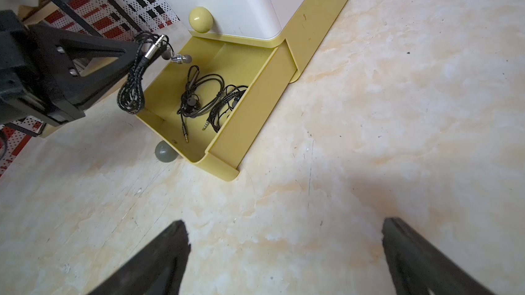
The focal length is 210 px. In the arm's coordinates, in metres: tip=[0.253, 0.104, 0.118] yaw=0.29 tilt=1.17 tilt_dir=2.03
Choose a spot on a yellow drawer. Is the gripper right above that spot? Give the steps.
Yellow drawer: at (248, 115)
Going straight down, the gripper lands at: (331, 262)
Error right in the image ≈ -0.071 m
Error up in the image ≈ 0.135 m
Image right, in the arm's axes = (cos(yaw), sin(yaw)) = (cos(0.29), sin(0.29)) = (0.958, 0.286)
Image up, in the arm's axes = (-sin(yaw), cos(yaw)) = (-0.286, 0.958)
Move = error right × image right + error up × image up = -0.071 × (0.958, 0.286) + 0.135 × (-0.286, 0.958) = (-0.107, 0.109) m
Goal = tip + move = (0.253, 0.104) + (-0.107, 0.109) = (0.146, 0.213) m
Distance to move = √((-0.107)² + 0.109²) = 0.153 m
Lined up (within 0.02 m)? 0.153 ≥ 0.02, so no
